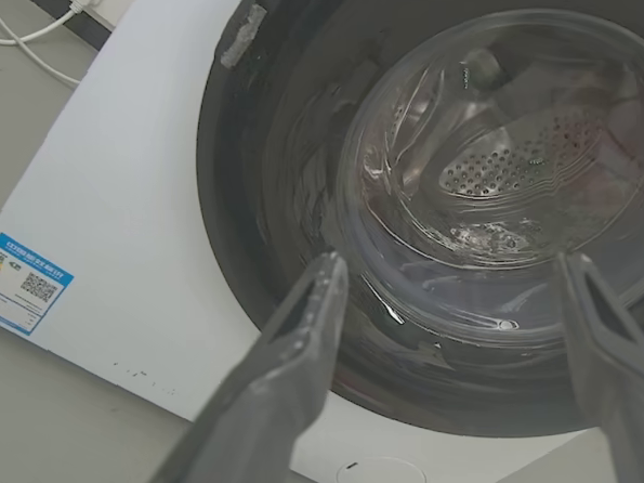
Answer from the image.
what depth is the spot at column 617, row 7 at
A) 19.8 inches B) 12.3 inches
B
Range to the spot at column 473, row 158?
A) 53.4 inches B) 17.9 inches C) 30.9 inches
B
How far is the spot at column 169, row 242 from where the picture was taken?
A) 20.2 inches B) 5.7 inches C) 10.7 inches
A
